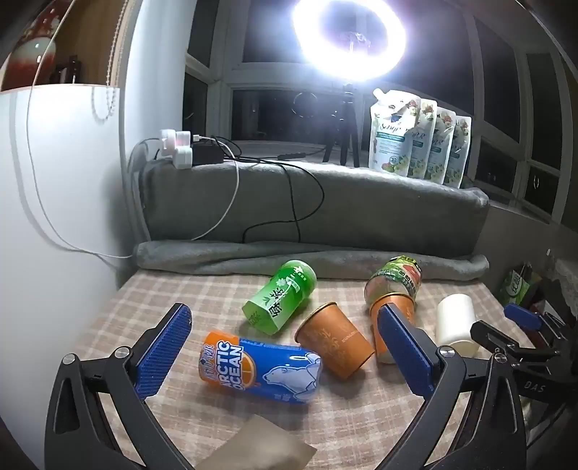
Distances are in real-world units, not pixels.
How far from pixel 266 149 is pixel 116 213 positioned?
85.0 cm

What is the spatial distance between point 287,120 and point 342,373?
1.10 meters

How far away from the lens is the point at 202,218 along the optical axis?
1.339 feet

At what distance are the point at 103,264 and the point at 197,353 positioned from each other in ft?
0.91

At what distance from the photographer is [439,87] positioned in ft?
2.69

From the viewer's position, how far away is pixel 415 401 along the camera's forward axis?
18.0cm

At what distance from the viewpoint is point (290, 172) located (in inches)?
14.61

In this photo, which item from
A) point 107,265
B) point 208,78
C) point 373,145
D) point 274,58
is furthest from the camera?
point 274,58

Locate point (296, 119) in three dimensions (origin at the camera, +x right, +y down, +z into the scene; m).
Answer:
(0.056, -0.614, 1.006)

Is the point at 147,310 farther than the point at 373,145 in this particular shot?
No

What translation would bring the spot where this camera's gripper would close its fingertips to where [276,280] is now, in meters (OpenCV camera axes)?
(-0.012, 0.021, 0.182)

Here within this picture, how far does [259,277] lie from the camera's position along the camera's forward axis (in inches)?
15.81

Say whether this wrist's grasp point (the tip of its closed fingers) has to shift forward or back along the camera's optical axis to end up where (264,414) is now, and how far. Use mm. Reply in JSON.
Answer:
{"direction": "forward", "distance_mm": 51}

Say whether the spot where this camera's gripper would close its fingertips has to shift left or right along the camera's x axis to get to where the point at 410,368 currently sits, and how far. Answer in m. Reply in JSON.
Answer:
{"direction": "right", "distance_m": 0.051}

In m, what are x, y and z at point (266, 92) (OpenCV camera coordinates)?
(-0.092, -0.738, 0.929)

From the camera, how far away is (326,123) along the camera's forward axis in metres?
1.01

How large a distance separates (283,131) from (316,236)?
0.83 meters

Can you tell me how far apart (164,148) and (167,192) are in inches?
3.52

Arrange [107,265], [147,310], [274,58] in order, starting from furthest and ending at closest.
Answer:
[274,58] > [107,265] > [147,310]

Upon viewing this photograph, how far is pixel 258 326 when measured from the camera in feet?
0.96

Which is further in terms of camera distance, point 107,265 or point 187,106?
point 187,106

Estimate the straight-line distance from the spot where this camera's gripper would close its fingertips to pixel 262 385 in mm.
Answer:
115

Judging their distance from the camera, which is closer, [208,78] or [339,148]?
[339,148]

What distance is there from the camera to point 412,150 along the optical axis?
0.45m

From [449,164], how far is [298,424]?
0.65 m

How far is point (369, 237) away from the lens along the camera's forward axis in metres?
0.42

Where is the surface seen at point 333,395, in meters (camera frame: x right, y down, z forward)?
(0.056, 0.176, 0.204)
